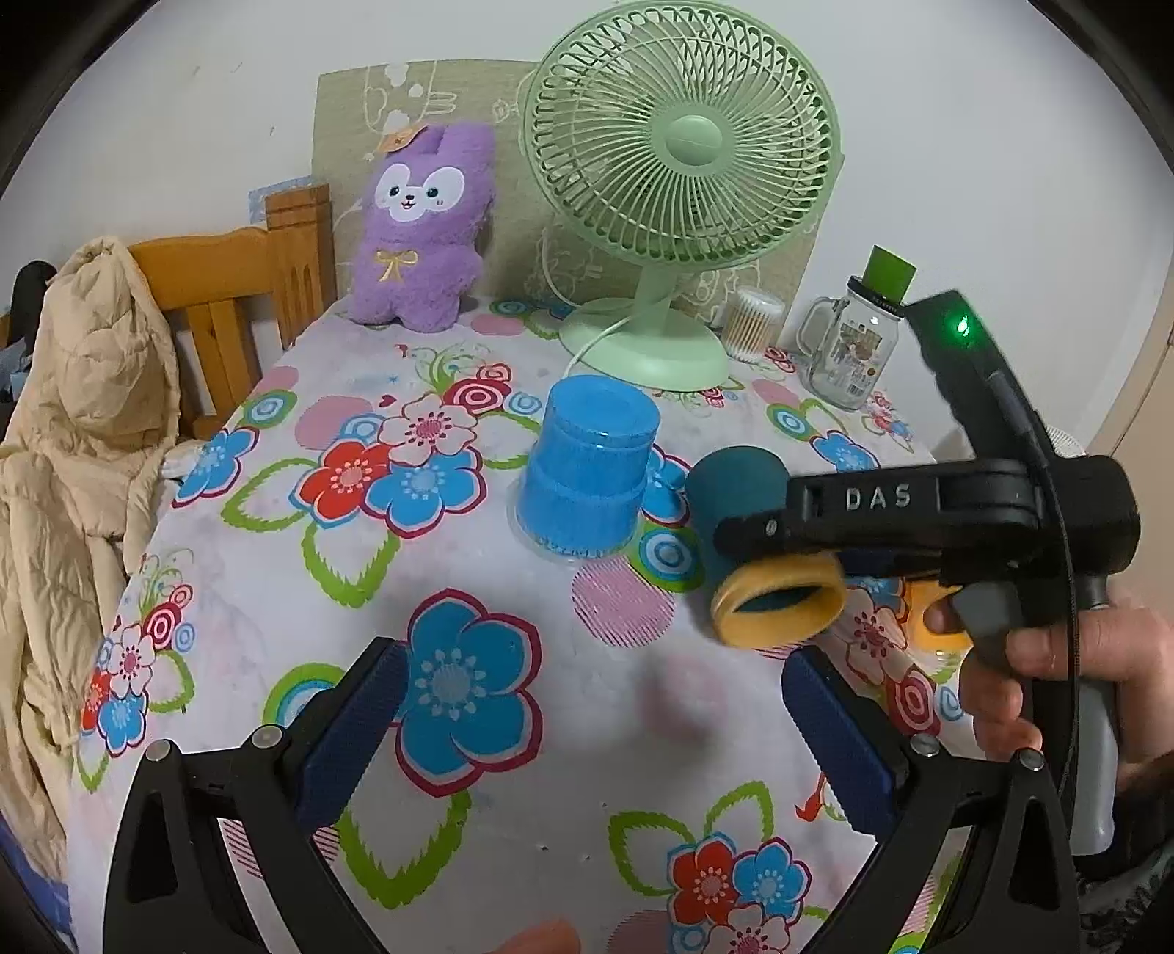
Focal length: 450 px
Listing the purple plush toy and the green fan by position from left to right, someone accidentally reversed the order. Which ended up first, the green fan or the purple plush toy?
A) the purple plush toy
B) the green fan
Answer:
B
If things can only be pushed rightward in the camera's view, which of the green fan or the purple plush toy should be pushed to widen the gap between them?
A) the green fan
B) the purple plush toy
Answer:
A
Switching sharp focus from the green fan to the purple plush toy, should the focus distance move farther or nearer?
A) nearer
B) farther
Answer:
B
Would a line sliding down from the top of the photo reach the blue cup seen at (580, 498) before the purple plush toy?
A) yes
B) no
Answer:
B
